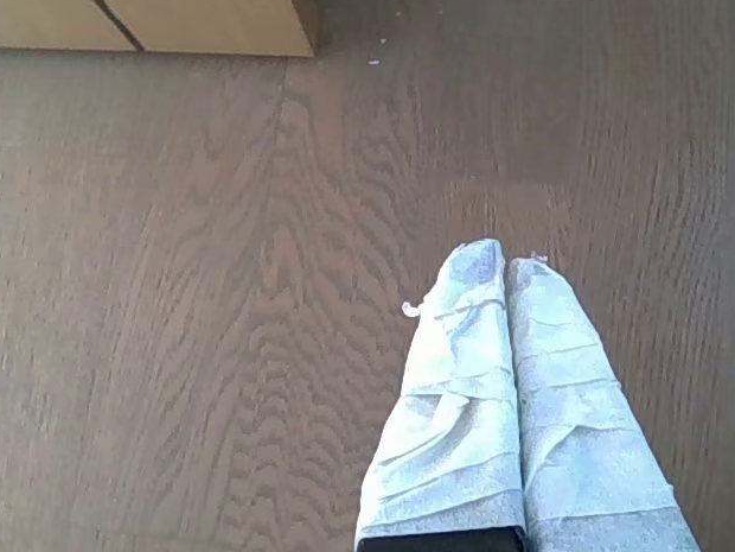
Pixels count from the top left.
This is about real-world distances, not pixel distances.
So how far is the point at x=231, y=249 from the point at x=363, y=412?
0.181 m
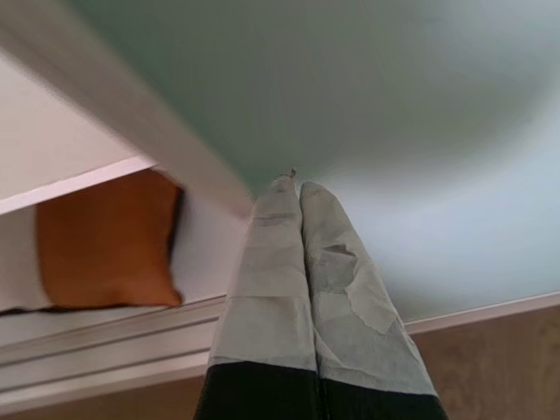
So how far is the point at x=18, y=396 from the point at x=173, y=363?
0.278 m
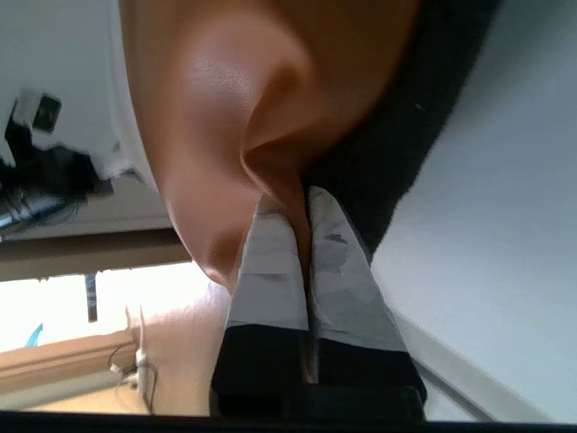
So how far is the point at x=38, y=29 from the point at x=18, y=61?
0.048 m
